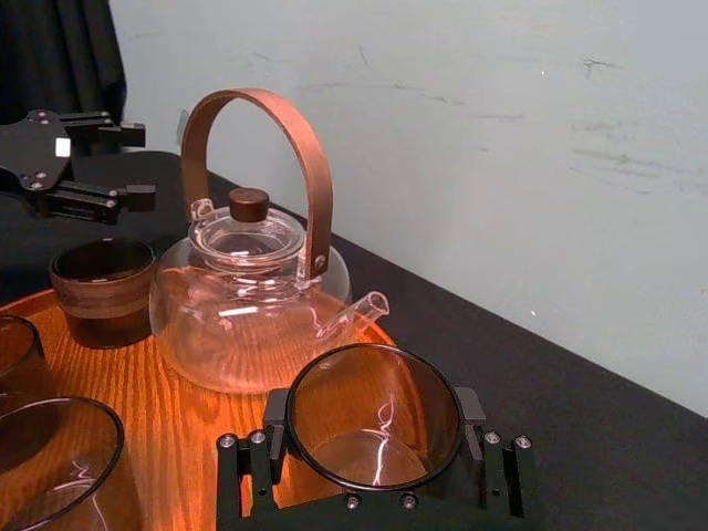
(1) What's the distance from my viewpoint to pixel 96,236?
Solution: about 19.0 inches
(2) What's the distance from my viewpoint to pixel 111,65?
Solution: about 32.7 inches
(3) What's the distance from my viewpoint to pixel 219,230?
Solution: about 11.3 inches
